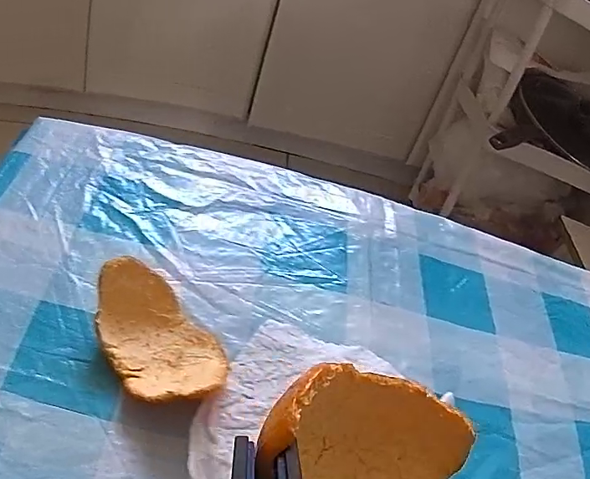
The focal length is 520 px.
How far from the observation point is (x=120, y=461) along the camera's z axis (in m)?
0.20

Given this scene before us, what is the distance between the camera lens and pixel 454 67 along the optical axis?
999 mm

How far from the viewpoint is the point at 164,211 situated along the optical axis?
0.32 meters

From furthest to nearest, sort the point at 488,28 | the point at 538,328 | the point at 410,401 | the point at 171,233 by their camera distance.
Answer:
the point at 488,28
the point at 538,328
the point at 171,233
the point at 410,401

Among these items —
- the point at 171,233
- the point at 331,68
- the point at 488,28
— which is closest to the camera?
the point at 171,233

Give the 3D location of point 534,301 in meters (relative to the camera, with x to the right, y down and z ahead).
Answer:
(0.184, 0.041, 0.363)

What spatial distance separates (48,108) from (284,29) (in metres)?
0.57

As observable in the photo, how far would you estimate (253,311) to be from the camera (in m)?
0.28

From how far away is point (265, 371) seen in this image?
0.25m

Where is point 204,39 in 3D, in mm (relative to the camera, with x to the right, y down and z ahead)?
(-174, -410, 981)

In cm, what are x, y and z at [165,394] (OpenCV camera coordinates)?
(-5.7, 6.8, 21.4)

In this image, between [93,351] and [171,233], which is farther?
[171,233]

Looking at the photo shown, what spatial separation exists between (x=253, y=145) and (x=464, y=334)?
91.7 centimetres

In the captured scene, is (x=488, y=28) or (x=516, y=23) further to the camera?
(x=488, y=28)

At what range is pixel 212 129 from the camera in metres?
1.13

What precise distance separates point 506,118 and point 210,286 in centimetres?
78.7

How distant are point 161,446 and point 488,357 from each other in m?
0.21

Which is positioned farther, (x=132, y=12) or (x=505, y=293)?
(x=132, y=12)

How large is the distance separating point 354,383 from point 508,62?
0.86 meters

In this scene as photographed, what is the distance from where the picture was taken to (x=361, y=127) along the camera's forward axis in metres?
1.11

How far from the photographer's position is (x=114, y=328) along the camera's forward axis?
0.766 feet

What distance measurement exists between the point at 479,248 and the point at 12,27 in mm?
1043

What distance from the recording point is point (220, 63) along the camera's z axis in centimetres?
101.8
